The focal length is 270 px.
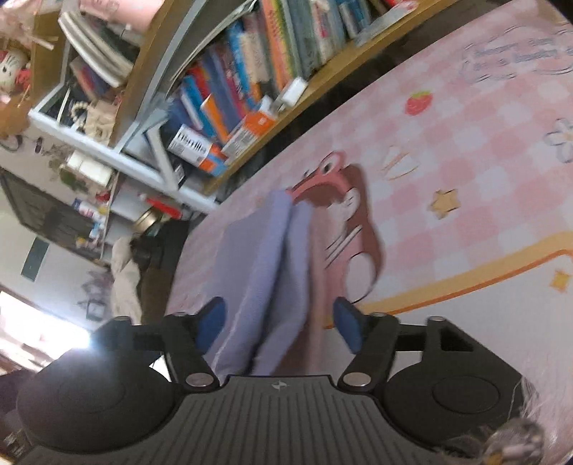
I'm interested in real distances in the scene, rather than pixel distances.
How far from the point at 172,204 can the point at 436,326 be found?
2.634 ft

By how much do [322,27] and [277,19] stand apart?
0.08 meters

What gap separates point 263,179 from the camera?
0.49 meters

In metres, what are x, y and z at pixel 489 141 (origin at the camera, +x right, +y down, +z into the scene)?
(0.171, -0.079, 0.155)

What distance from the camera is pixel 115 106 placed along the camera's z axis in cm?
46.7

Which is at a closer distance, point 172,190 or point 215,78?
point 215,78

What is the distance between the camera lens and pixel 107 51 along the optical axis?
0.960 feet

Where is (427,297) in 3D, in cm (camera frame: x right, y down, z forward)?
(10.4, 4.1, 16.3)

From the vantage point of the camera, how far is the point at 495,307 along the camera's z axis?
11.9 centimetres

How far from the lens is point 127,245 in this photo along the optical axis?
93.0cm

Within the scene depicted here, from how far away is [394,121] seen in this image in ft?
0.86

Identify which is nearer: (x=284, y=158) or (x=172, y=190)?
(x=284, y=158)

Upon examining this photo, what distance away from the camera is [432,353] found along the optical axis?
6.1 cm

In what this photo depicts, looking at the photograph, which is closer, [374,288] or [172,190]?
[374,288]

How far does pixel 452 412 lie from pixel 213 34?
0.49m

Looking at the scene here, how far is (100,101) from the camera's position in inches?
17.93

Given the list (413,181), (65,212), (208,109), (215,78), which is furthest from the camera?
(65,212)

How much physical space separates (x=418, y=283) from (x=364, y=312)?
51mm

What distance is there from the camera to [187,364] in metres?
0.06

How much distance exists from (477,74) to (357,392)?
300 mm

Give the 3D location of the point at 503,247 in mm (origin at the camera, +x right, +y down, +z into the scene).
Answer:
(145, 5, 127)

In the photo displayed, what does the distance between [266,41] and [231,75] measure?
9.5 cm

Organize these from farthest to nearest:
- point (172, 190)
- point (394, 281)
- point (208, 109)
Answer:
point (172, 190) > point (208, 109) > point (394, 281)
